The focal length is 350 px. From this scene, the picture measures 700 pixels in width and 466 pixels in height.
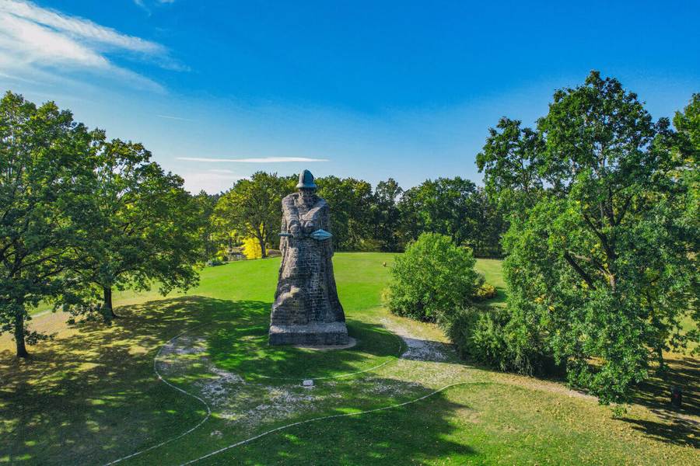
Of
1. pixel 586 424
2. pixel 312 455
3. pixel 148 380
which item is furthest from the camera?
pixel 148 380

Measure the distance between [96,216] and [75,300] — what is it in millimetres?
4099

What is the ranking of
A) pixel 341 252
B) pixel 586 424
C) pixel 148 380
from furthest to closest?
1. pixel 341 252
2. pixel 148 380
3. pixel 586 424

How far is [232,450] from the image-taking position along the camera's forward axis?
12211mm

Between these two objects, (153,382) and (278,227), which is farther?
(278,227)

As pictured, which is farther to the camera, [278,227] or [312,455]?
[278,227]

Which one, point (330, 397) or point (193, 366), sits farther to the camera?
point (193, 366)

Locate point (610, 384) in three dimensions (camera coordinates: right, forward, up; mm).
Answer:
(10415, 14188, -6087)

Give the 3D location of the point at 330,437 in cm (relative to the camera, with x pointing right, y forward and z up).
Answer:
(-72, 1293, -748)

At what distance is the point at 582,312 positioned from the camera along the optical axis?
15156mm

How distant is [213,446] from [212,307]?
19.7 metres

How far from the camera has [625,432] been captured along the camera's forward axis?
14.0 m

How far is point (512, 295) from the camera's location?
17.8 m

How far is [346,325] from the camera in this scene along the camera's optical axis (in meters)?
25.0

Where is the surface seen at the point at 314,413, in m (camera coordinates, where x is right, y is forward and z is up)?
(-1.45, 14.55, -7.43)

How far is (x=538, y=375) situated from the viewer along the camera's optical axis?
63.0 feet

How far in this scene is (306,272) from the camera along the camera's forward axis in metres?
22.0

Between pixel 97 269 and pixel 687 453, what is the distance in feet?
86.7

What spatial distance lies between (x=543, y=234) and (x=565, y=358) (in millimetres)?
8335

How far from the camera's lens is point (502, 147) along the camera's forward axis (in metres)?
20.6

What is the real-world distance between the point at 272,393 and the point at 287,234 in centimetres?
946

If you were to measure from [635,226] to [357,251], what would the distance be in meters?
56.2

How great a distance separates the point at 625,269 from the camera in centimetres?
1445
